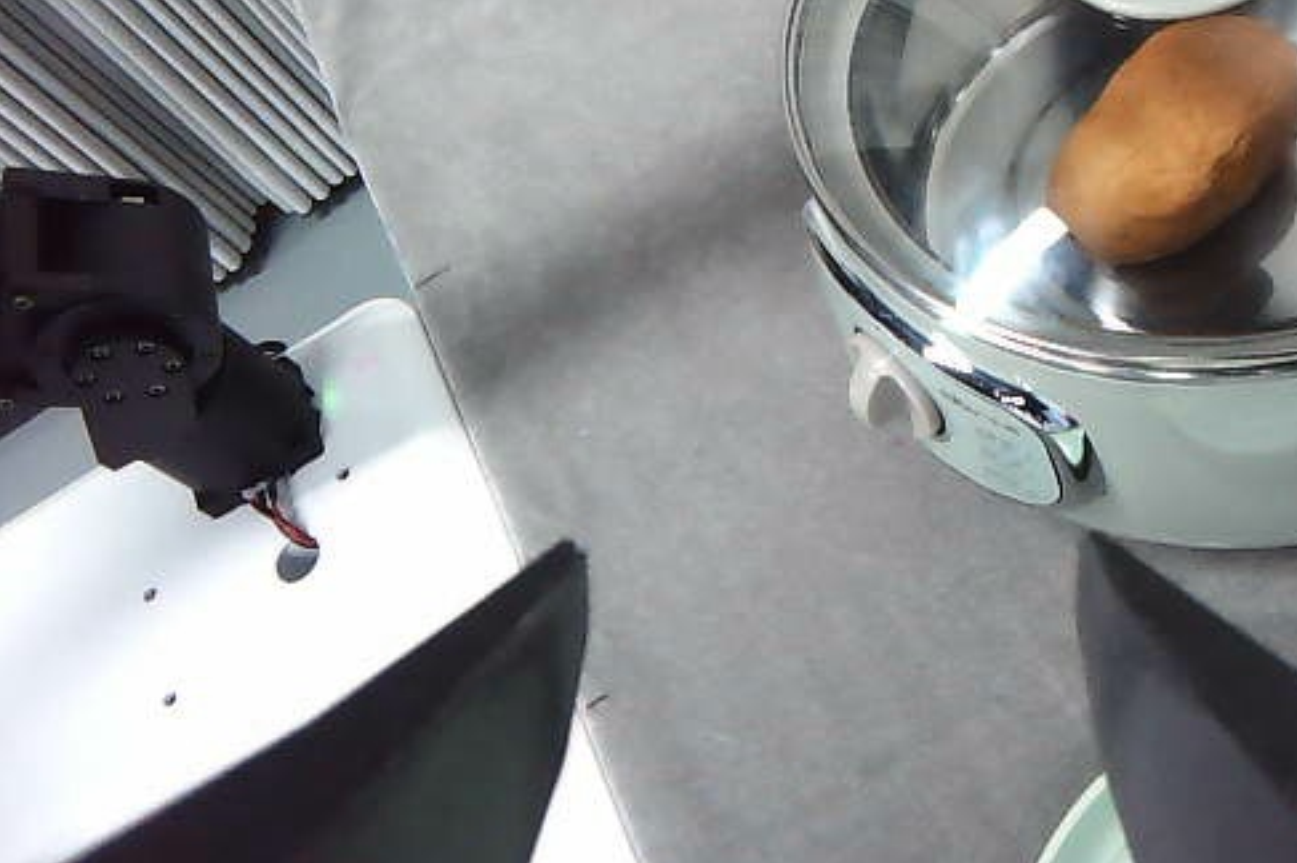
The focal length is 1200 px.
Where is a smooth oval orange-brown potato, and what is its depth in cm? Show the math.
Location: (1197, 118)
Endpoints: (1077, 241), (1282, 35)
Apparent size = √((1282 − 1077)² + (241 − 35)²) = 291 px
Actual size ≈ 8.8 cm
Depth = focal length × actual size / apparent size = 1200 × 8.8 / 291 = 36.3 cm
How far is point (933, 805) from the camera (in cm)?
37.8
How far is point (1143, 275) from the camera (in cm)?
40.6
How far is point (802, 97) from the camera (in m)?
0.363
